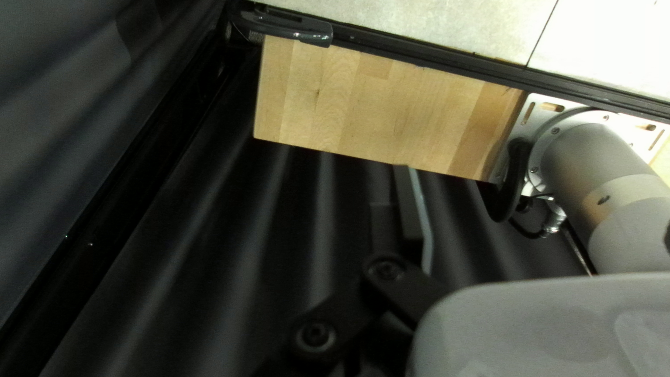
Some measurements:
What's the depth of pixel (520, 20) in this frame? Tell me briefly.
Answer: Depth: 18.6 inches.
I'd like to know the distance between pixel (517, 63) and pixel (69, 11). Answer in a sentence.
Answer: My estimate is 18.0 inches.
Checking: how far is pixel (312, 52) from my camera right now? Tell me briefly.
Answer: Approximately 19.7 inches.
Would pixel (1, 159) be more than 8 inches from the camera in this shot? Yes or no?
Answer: Yes.
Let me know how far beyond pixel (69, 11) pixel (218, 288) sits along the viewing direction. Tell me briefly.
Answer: 7.2 inches more distance.
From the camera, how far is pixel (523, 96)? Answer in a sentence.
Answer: Pixel (523, 96) sits about 20.5 inches away.
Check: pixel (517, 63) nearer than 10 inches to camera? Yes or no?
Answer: No.
